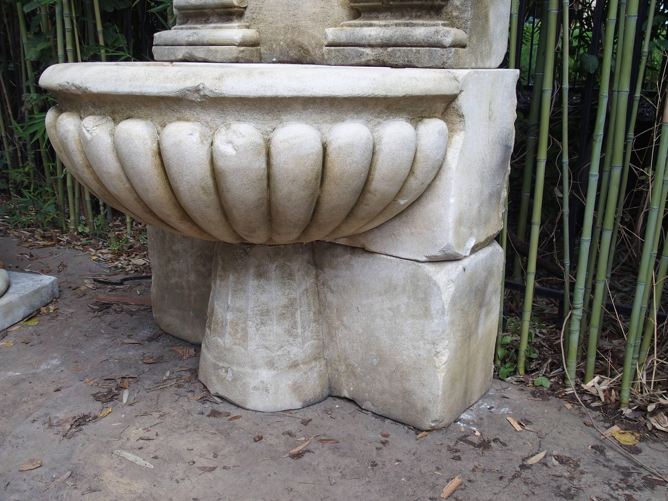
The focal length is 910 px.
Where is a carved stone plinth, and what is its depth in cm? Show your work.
Location: (341, 327)
Opposite edges: (154, 306), (494, 343)
Apparent size = sqrt((494 - 154)^2 + (343 - 306)^2) = 342 px
Real size ≈ 85.6 cm
Depth = focal length * real size / apparent size = 910 * 85.6 / 342 = 227.8 cm
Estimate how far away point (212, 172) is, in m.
1.87
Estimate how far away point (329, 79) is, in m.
1.85
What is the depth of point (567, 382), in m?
2.42
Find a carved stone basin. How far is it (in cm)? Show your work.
Location: (303, 197)
Opposite edges: (39, 83), (497, 314)
Apparent size = sqrt((497 - 39)^2 + (314 - 83)^2) = 513 px
Real size ≈ 116.9 cm
Depth = focal length * real size / apparent size = 910 * 116.9 / 513 = 207.4 cm
